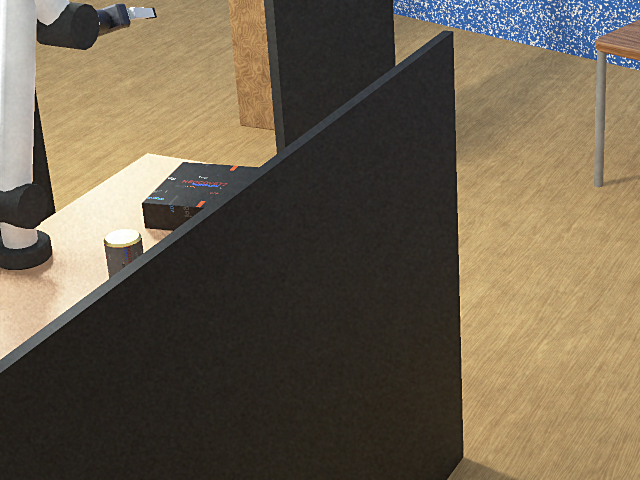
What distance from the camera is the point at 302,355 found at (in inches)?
89.98

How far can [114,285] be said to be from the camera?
179.0cm

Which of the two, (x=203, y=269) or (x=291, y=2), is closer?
(x=203, y=269)

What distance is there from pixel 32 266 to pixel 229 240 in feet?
2.395

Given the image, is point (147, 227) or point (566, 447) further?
point (566, 447)

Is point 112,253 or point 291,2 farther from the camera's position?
point 291,2

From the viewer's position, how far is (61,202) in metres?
4.410

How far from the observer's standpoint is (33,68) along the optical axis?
255.9 cm

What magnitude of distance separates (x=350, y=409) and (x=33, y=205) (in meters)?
0.699

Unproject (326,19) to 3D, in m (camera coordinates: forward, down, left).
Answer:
(4.201, -0.661, -0.019)

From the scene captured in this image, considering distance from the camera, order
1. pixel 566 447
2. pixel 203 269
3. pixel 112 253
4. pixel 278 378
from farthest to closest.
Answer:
pixel 566 447 > pixel 112 253 > pixel 278 378 > pixel 203 269

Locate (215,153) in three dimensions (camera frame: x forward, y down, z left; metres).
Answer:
(4.689, -0.289, 0.349)

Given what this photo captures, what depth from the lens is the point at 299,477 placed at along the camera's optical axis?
234.8 cm

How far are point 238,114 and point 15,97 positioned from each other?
8.126 feet

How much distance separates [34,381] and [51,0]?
41.94 inches

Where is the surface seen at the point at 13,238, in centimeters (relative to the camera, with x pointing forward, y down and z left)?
(261.7, -0.3, 57.2)

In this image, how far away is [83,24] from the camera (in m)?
2.569

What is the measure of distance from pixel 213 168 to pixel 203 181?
6.5 centimetres

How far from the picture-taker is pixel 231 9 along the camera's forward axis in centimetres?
470.9

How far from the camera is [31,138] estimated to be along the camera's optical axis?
258.6cm

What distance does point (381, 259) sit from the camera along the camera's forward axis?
250.1cm

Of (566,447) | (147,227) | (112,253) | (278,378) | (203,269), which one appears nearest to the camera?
(203,269)

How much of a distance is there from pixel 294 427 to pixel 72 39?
824 mm
